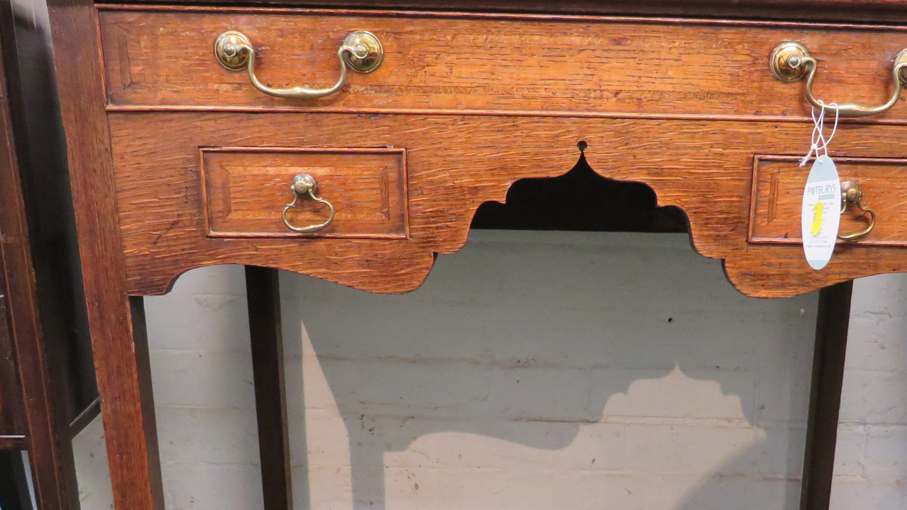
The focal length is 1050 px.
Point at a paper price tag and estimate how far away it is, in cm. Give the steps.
Position in the image: (820, 212)
Endpoints: (816, 269), (825, 156)
Size in pixels = √((825 − 816)² + (269 − 156)²) = 113 px
True size ≈ 8.5 cm
Depth = focal length × true size ÷ size in pixels = 1050 × 8.5 ÷ 113 = 79.0 cm
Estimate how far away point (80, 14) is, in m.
0.745
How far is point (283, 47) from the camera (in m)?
0.763
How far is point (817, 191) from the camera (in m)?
0.785
